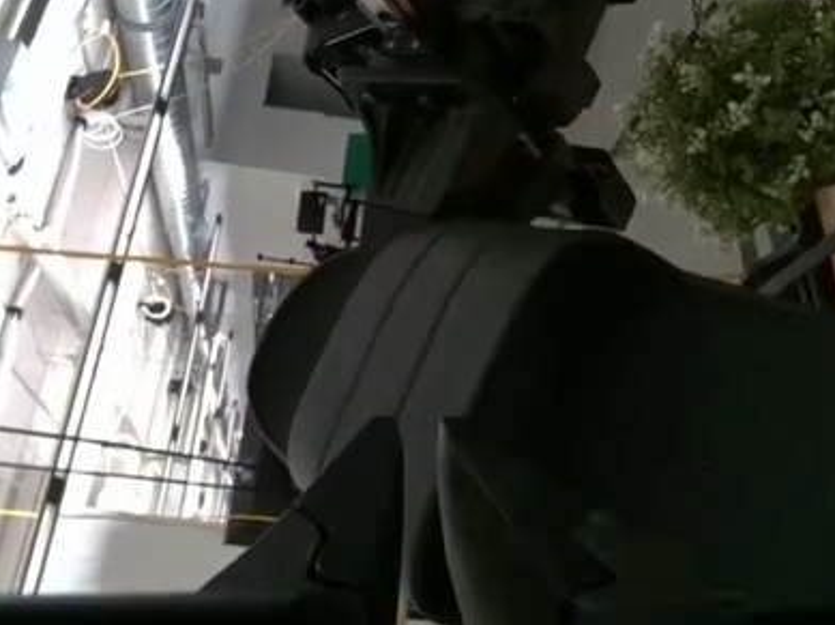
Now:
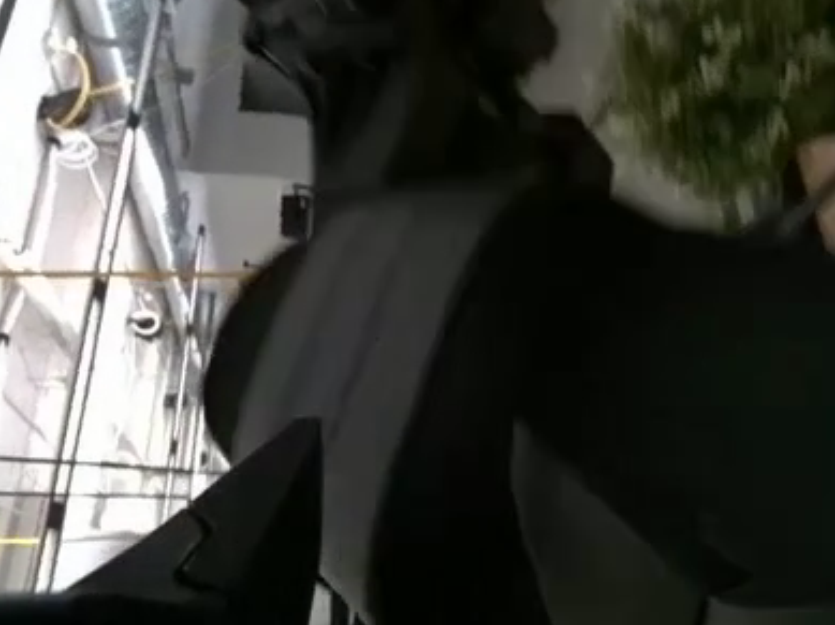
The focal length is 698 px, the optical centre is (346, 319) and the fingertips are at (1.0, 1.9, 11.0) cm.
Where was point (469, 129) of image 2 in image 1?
[510, 163]
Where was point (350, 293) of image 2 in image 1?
[404, 311]
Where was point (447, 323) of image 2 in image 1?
[496, 348]
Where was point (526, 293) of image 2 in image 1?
[566, 327]
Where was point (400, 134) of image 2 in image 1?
[453, 168]
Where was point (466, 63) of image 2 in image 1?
[517, 108]
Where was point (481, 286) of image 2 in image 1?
[528, 318]
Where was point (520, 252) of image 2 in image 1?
[563, 291]
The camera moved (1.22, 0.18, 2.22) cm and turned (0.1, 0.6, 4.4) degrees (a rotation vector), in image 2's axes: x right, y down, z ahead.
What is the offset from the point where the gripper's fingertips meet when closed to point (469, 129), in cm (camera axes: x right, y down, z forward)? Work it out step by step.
Same point in image 1: (510, 163)
Lens distortion: small
With the camera's turn undone = (510, 163) rotated by (-0.1, -0.6, -4.4) degrees = (490, 153)
Disparity in y = 153 - 129 = 24 px
Pixels from centre = 153 - 319 = -166 px
Depth = (focal length * move down - pixels from centre * move ahead) / disparity = (698 * 0.18 - (-166) * 2.22) / 24 = (125.64 - (-368.52)) / 24 = 494.16 / 24 = 20.6 cm
Right of the camera = (x - centre x) * depth / focal length = (469 - 346) * 20.6 / 698 = 3.6 cm
Down from the camera = (y - centre y) * depth / focal length = (129 - 319) * 20.6 / 698 = -5.6 cm
From the fingertips = (right, down, depth) - fingertips = (3.6, -5.6, 20.6) - (1.0, 1.9, 11.0) = (2.6, -7.5, 9.6) cm
Would the fingertips close on that exact spot? no
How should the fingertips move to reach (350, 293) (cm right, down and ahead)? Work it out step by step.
Same point in image 1: (404, 311)
Lens distortion: small
With the camera's turn undone = (404, 311) rotated by (-0.1, -0.6, -4.4) degrees = (396, 308)
Disparity in x = 396 - 350 = 46 px
Pixels from centre = 396 - 346 = 50 px
Depth = (focal length * move right - pixels from centre * move ahead) / disparity = (698 * 1.22 - 50 * 2.22) / 46 = (851.56 - 111) / 46 = 740.56 / 46 = 16.1 cm
Right of the camera = (x - centre x) * depth / focal length = (350 - 346) * 16.1 / 698 = 0.1 cm
Down from the camera = (y - centre y) * depth / focal length = (293 - 319) * 16.1 / 698 = -0.6 cm
From the fingertips = (right, down, depth) - fingertips = (0.1, -0.6, 16.1) - (1.0, 1.9, 11.0) = (-0.9, -2.5, 5.1) cm
Would the fingertips close on that exact spot? no
